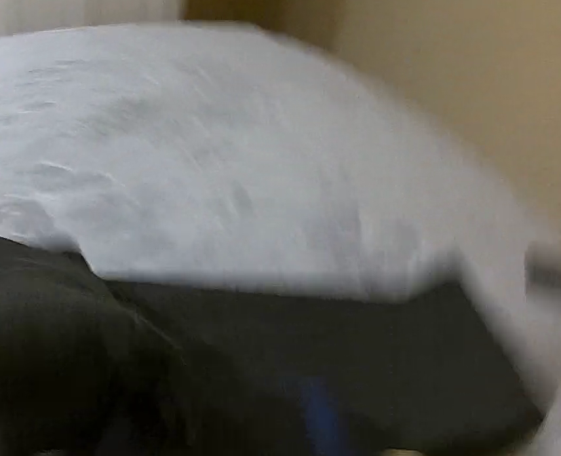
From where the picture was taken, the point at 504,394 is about 24.9 centimeters away.
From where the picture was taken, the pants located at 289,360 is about 25.8 centimeters away.
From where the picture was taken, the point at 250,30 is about 144.1 centimeters away.
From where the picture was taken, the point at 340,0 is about 256.2 centimeters away.
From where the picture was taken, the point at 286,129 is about 62.2 centimeters away.
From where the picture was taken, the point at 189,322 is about 26.9 centimeters away.
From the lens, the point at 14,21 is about 151.8 centimeters away.
